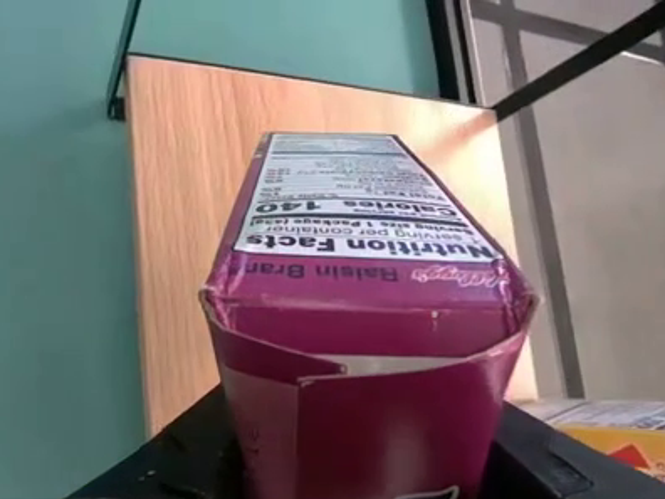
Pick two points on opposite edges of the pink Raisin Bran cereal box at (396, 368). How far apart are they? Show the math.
Physical size ~ 3.4 cm
Edge pixels: (219, 368), (513, 368)
Size in pixels = 513 - 219 = 294 px
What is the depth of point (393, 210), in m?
0.08
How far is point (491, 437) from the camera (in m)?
0.07
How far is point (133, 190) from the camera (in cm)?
20.7
